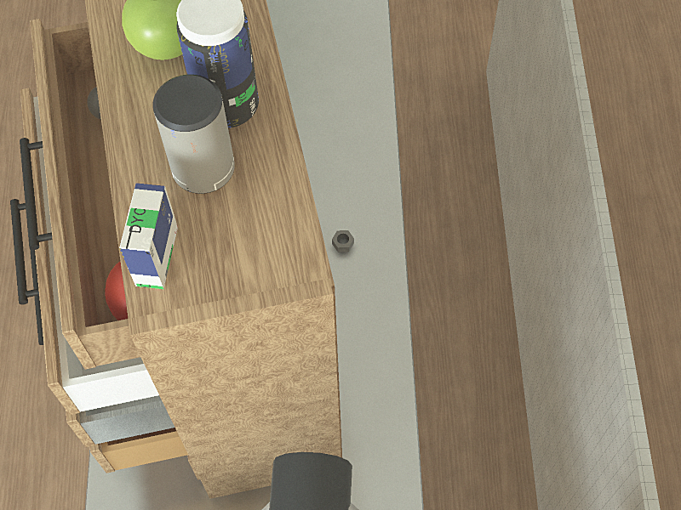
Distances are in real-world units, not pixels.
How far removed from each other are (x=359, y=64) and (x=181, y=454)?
2.728 ft

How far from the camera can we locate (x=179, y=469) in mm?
1589

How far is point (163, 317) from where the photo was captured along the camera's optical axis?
3.366 ft

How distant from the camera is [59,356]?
117.7cm

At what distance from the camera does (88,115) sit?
1.281 meters

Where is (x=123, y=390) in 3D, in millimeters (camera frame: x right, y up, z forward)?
(-248, -156, 1208)

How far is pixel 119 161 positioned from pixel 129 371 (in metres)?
0.237

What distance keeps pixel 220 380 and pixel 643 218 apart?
5.289 ft

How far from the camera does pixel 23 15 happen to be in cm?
283.2

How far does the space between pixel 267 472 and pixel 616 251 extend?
4.153 ft

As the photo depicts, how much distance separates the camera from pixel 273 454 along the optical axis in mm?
1445

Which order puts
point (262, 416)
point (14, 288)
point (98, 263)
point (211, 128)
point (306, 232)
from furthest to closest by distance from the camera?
point (14, 288) → point (262, 416) → point (98, 263) → point (306, 232) → point (211, 128)

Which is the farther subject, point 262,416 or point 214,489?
point 214,489

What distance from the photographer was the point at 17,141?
2.645 metres

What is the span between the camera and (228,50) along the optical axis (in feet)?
3.321

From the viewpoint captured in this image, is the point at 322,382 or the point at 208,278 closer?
the point at 208,278

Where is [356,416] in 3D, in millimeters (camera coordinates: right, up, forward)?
(24, -248, 1624)
